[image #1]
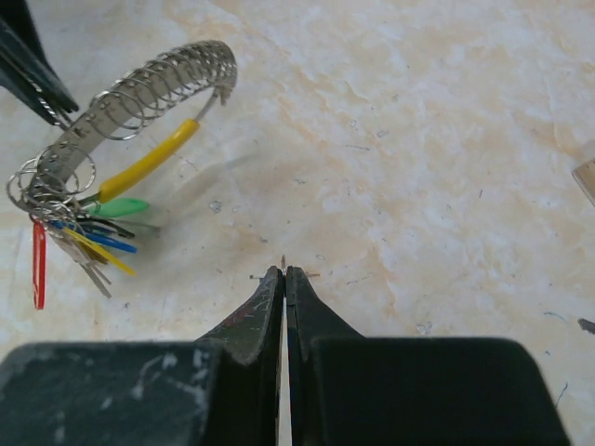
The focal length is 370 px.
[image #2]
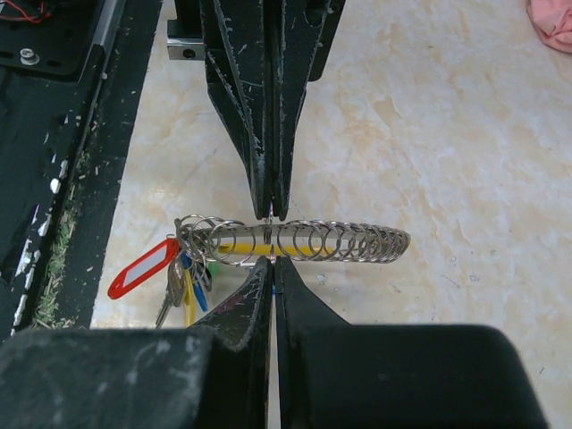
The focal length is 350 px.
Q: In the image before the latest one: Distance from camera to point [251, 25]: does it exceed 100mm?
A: Yes
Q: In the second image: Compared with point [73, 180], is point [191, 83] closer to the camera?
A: No
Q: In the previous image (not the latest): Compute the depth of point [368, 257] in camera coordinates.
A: Close to 265mm.
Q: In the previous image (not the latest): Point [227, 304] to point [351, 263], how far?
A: It comes to 91mm.
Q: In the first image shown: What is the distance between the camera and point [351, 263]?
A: About 262mm.
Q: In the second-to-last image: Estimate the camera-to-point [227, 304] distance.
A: Looks like 247mm.
